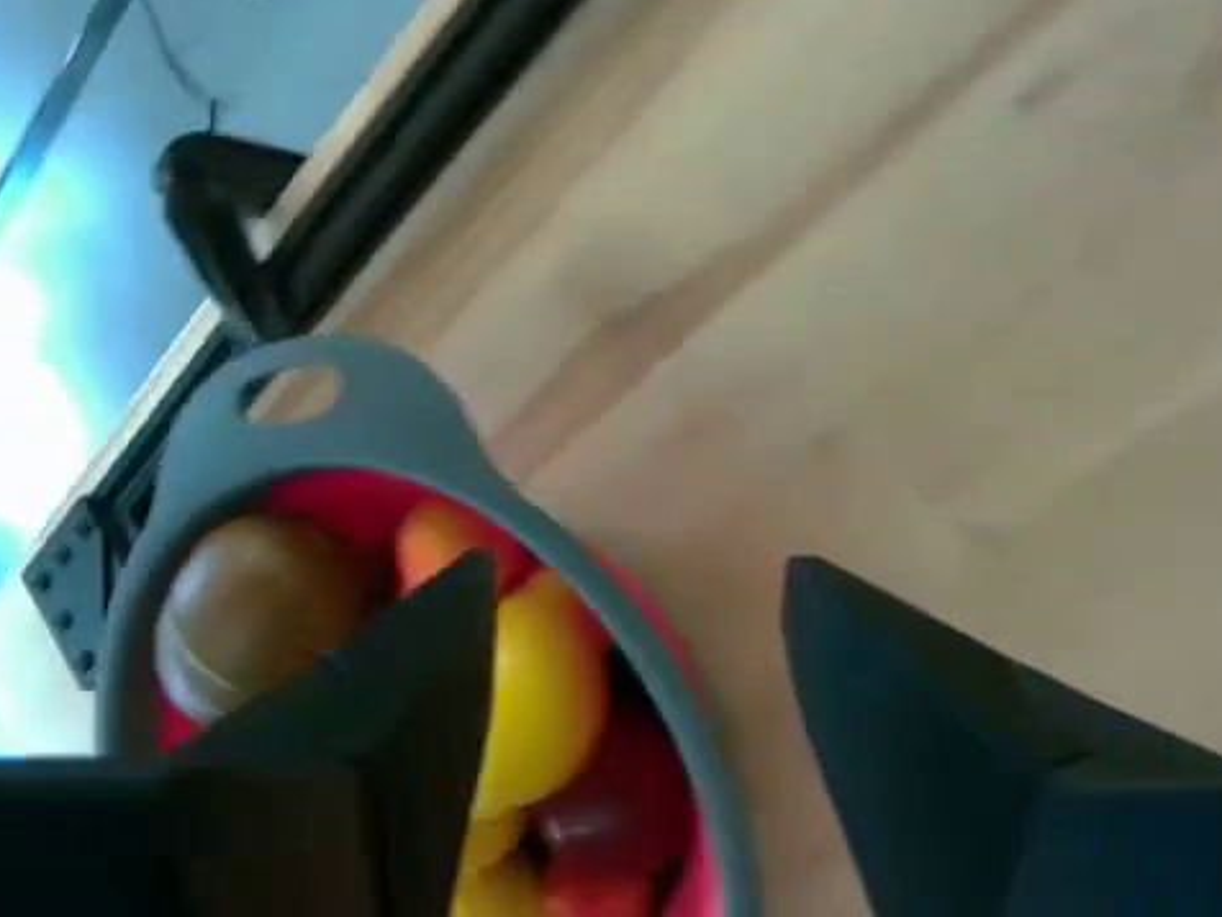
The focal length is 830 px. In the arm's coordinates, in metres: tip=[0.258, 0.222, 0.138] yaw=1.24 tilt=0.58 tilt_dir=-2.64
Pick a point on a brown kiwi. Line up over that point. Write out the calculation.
Brown kiwi: at (252, 610)
Spot straight below the gripper: (812, 542)
Offset right in the image ≈ -0.124 m
Offset up in the image ≈ -0.015 m
Image right, in the arm's axes = (cos(yaw), sin(yaw)) = (cos(1.24), sin(1.24)) = (0.325, 0.946)
Image up, in the arm's axes = (-sin(yaw), cos(yaw)) = (-0.946, 0.325)
Move = offset right · image right + offset up · image up = -0.124 · (0.325, 0.946) + (-0.015) · (-0.946, 0.325) = (-0.026, -0.122) m
Target = tip + move = (0.258, 0.222) + (-0.026, -0.122) = (0.232, 0.100) m
Distance to move = √((-0.026)² + (-0.122)²) = 0.125 m
Lined up before moving (within 0.02 m)? 0.125 ≥ 0.02, so no
